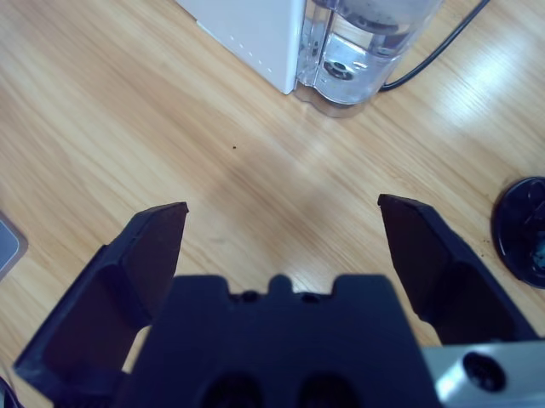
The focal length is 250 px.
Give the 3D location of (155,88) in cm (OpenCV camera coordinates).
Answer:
(-12.4, -12.8, 25.3)

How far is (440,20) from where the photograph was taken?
0.273 meters

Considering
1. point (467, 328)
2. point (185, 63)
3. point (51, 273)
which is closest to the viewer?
point (467, 328)

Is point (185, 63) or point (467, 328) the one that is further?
point (185, 63)

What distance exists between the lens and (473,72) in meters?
0.266

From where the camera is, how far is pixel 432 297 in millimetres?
81

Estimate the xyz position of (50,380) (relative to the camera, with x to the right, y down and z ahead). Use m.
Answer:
(-0.046, 0.033, 0.049)

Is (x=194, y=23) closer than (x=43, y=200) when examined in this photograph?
No

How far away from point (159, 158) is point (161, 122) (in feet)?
0.120

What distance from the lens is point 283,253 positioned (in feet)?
0.777

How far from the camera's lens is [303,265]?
23.6 cm

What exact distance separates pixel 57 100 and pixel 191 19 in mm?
159

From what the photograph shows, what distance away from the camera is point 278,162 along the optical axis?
0.248 metres

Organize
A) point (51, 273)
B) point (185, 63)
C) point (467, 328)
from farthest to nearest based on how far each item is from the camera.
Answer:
1. point (185, 63)
2. point (51, 273)
3. point (467, 328)

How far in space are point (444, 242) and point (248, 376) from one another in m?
0.070

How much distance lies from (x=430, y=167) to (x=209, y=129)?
0.223m

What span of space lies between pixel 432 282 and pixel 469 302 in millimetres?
11

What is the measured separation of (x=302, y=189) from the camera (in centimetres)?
24.5

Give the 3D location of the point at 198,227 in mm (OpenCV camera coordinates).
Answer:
(-75, 11, 237)

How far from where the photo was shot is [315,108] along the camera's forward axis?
25.6 cm

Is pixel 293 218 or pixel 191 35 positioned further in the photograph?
pixel 191 35

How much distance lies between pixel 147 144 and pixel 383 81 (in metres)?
0.225

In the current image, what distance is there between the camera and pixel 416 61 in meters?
0.266
